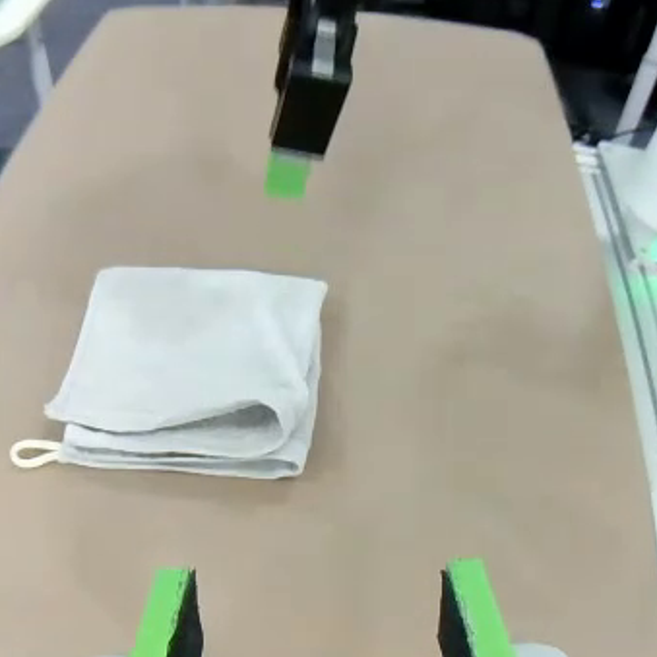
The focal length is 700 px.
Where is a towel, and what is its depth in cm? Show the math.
Location: (194, 369)
Edges: (71, 365), (318, 378)
Size in the image = √((318 - 71)² + (378 - 365)²) = 247 px
Physical size ≈ 19.1 cm
Distance = focal length · physical size / size in the image = 700 · 19.1 / 247 = 54.1 cm
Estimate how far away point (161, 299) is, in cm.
55.5
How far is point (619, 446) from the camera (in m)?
0.503
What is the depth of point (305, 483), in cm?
47.8
